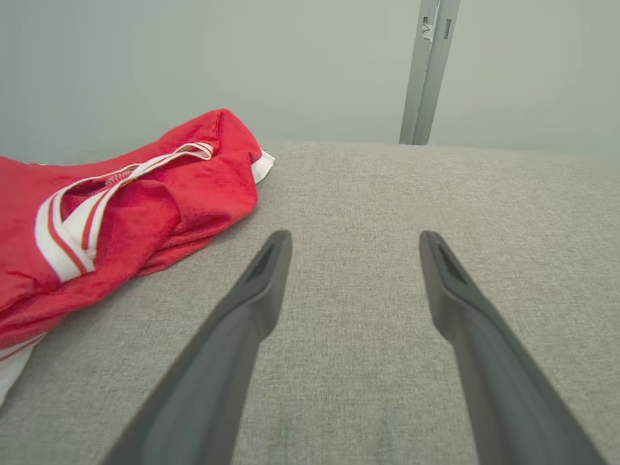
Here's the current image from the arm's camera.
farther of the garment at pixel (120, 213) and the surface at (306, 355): the garment at pixel (120, 213)
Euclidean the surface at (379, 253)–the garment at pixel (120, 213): 18.6 centimetres
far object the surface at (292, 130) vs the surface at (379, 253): the surface at (292, 130)
